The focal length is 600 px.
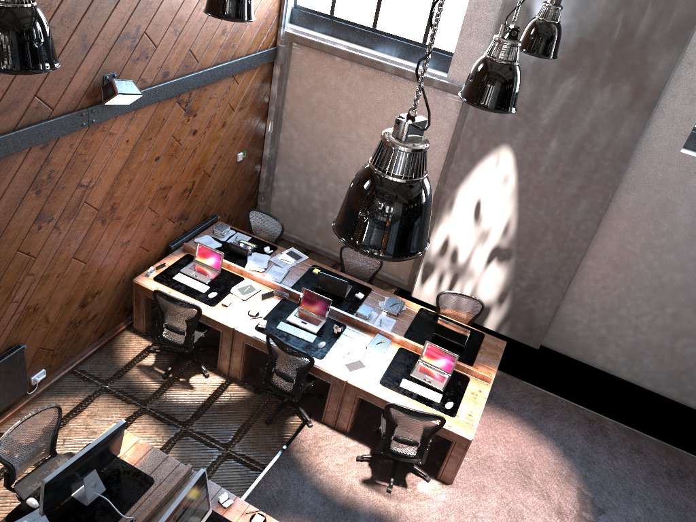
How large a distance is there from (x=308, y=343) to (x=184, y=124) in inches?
112

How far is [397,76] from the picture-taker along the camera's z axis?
7692 mm

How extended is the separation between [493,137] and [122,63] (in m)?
4.18

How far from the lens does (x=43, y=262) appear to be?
564cm

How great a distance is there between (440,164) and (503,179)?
95cm

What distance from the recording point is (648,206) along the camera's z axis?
23.5ft

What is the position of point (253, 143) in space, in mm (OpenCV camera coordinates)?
(-1339, -1677, 8571)

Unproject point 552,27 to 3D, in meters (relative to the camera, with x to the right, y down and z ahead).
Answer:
(2.03, -2.31, 5.98)

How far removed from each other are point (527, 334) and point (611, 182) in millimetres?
2395

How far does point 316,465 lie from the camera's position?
6.17 meters

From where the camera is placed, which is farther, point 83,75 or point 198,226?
point 198,226

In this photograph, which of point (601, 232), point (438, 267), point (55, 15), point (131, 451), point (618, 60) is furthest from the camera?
point (438, 267)

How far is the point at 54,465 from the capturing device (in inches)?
202

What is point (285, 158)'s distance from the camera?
29.3 ft

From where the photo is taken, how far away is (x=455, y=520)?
595cm

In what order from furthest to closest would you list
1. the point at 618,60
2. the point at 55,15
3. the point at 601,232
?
the point at 601,232, the point at 618,60, the point at 55,15

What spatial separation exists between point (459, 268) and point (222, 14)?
460 centimetres

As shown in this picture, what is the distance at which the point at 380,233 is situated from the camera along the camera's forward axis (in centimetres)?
253

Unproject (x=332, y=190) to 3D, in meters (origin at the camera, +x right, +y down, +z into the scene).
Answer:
(-0.22, -1.03, 8.86)

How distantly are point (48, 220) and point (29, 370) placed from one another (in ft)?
5.32

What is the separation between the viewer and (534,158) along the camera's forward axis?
23.4 feet

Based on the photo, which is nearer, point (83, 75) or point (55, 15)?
point (55, 15)

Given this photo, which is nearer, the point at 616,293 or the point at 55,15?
the point at 55,15
